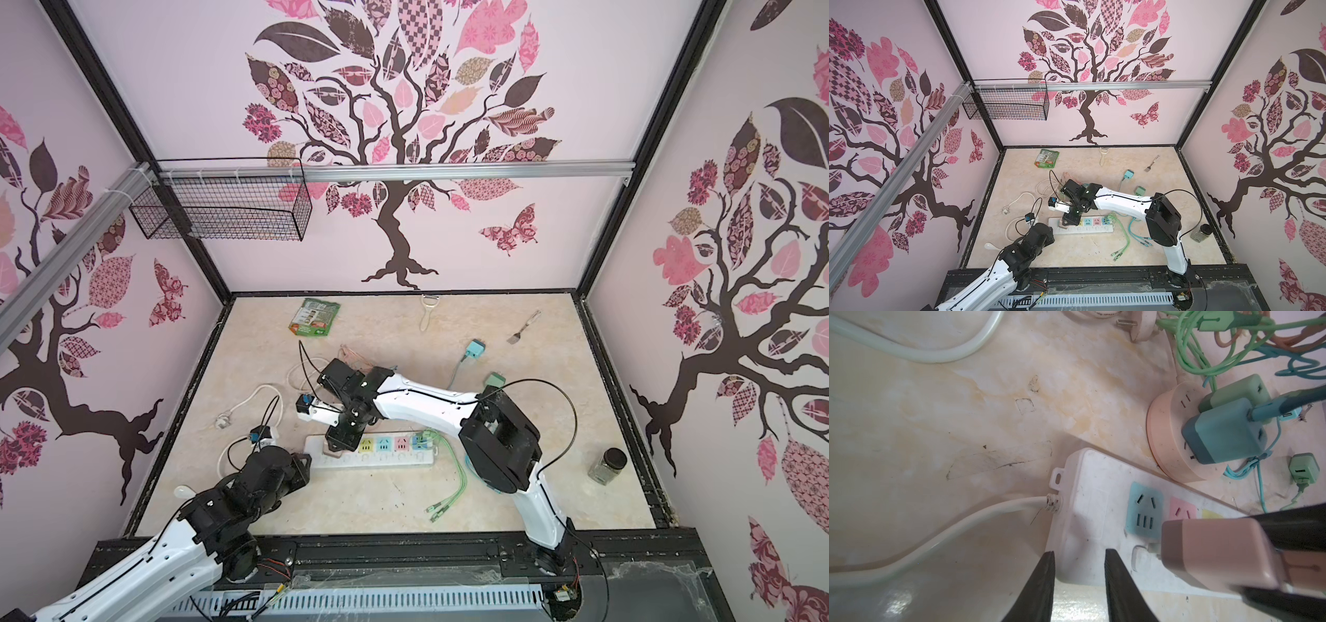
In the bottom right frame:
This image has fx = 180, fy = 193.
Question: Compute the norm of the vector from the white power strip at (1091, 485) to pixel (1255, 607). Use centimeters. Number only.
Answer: 9.5

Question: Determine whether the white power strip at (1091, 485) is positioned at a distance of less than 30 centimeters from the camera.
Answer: Yes.

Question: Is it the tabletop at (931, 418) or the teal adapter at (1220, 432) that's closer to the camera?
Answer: tabletop

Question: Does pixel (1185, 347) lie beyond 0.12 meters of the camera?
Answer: Yes.

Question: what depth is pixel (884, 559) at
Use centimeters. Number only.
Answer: 9.5

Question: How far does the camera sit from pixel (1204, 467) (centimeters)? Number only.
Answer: 17.6

